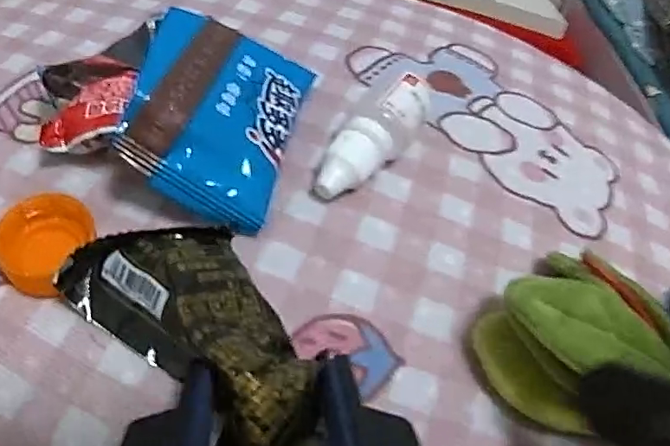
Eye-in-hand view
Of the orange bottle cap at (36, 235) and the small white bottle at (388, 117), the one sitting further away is the small white bottle.
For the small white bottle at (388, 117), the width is 2.1 cm.
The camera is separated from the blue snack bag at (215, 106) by 16.1 cm.
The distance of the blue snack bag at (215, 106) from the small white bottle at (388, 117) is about 6.0 cm.
